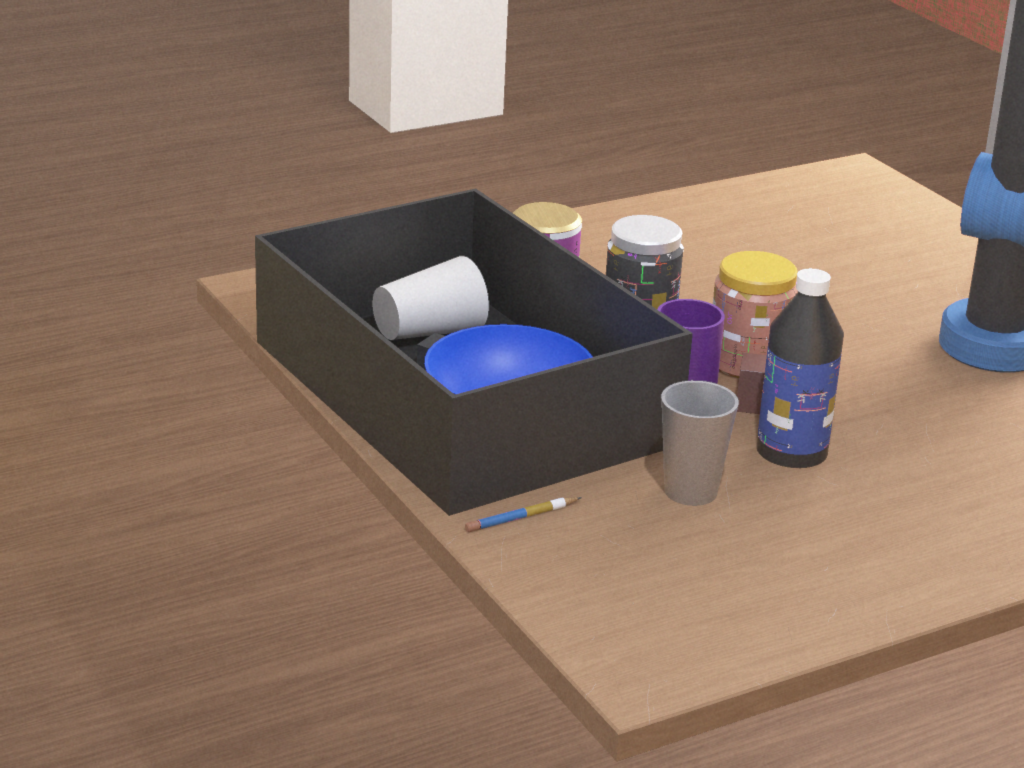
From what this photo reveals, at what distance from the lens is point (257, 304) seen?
2.065m

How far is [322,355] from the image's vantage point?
6.433ft

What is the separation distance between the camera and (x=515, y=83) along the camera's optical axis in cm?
502.6

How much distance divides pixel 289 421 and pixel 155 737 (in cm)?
87.5

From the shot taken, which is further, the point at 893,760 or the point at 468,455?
the point at 893,760

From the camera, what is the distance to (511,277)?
6.984 ft

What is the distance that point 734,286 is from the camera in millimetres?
2021

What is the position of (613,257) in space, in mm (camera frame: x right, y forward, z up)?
(102, 2040, 127)

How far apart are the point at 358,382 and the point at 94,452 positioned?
159.0 cm

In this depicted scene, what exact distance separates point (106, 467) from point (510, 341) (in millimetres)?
1495

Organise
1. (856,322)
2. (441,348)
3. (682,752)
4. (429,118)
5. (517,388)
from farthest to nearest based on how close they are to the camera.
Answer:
(429,118)
(682,752)
(856,322)
(441,348)
(517,388)

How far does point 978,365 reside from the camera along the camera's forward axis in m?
2.099

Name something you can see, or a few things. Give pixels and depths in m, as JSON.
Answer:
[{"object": "jar", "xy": [750, 302], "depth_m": 2.015}, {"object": "cup", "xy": [432, 301], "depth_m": 2.055}]

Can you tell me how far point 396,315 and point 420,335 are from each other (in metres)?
0.041

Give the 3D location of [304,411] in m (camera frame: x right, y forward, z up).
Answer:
(-0.205, 2.006, -0.027)

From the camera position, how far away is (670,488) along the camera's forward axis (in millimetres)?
1847

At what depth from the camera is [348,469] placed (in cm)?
338.0

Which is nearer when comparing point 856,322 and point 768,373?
point 768,373
